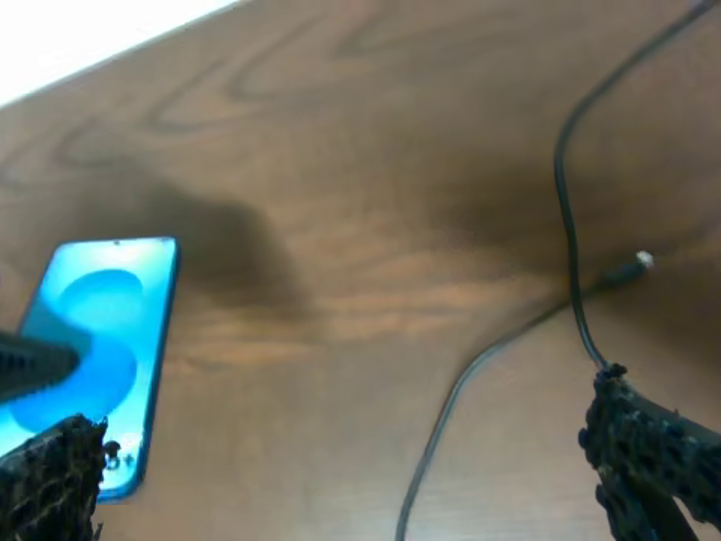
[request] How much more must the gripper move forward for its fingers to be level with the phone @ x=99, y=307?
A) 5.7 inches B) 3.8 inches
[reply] A) 5.7 inches
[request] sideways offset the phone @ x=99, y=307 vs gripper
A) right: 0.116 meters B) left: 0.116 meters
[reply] B) left: 0.116 meters
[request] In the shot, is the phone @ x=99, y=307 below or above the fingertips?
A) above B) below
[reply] A) above
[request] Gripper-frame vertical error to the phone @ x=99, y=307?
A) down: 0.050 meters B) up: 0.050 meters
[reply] A) down: 0.050 meters
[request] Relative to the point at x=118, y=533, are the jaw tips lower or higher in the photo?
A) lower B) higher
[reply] B) higher
